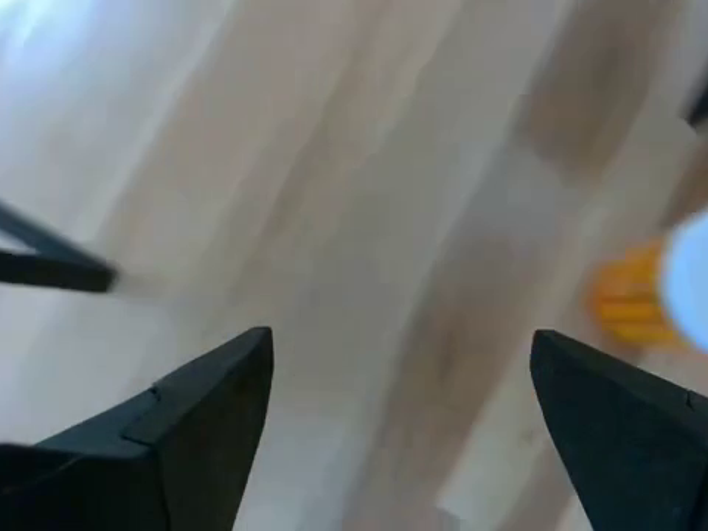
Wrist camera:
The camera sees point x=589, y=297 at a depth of nineteen centimetres.
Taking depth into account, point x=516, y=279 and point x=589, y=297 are three centimetres apart.
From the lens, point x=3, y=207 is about twenty-two centimetres away.
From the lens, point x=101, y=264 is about twenty-one centimetres away.
